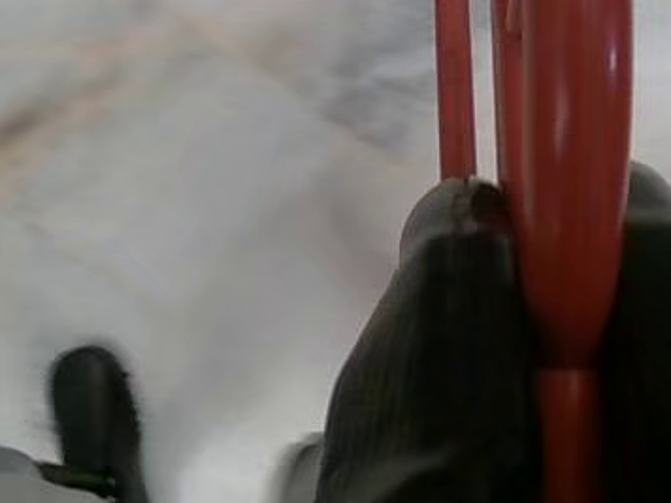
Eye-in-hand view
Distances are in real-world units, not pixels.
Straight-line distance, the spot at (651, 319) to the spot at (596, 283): 0.2 inches.
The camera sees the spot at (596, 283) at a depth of 2.4 inches.
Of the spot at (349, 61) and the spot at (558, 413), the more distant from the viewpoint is the spot at (349, 61).
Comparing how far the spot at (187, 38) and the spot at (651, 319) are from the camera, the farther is the spot at (187, 38).
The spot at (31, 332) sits 28.7 inches from the camera.
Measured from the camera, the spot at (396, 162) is 26.0 inches away.
